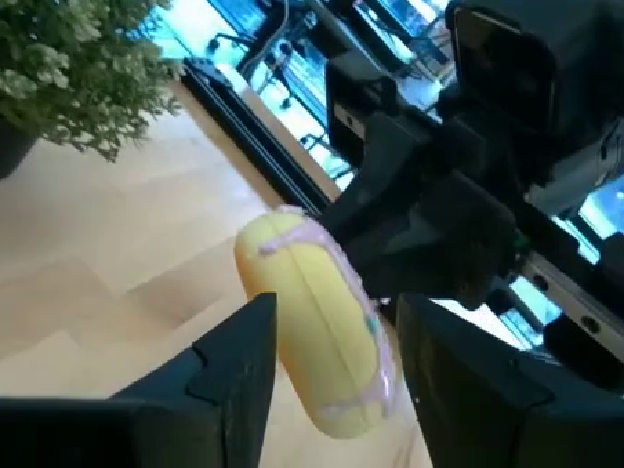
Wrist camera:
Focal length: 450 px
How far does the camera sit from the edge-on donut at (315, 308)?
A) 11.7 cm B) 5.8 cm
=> A
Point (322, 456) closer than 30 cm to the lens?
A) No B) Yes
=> A
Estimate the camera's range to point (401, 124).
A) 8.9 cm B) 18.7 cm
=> B
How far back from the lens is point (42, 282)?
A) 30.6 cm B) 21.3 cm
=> A
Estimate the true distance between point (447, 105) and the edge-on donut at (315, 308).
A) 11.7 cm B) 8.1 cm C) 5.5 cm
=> A
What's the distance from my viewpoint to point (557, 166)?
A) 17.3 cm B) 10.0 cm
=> A
